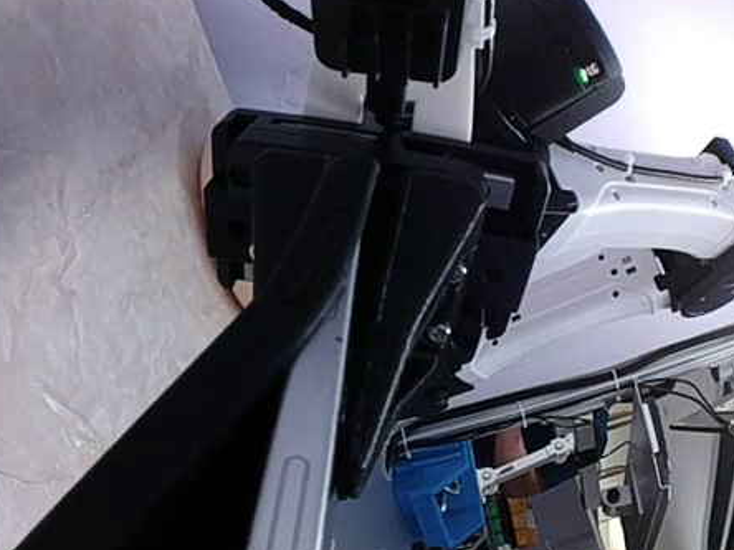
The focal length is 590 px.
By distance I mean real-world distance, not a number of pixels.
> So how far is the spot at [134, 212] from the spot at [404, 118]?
8.5 in.
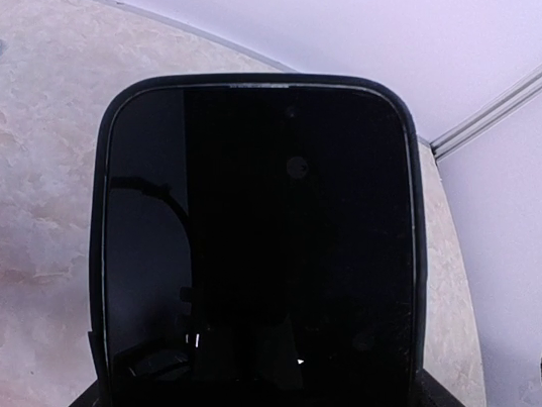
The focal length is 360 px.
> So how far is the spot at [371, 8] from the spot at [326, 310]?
18.7 in.
